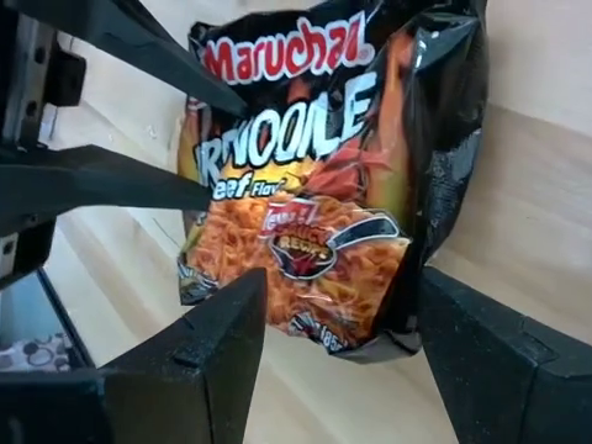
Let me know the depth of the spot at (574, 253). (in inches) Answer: 4.0 in.
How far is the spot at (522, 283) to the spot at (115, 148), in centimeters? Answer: 28.8 cm.
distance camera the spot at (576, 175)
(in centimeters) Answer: 10.0 cm.
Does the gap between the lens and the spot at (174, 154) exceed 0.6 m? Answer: No.
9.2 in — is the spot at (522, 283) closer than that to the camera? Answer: Yes.
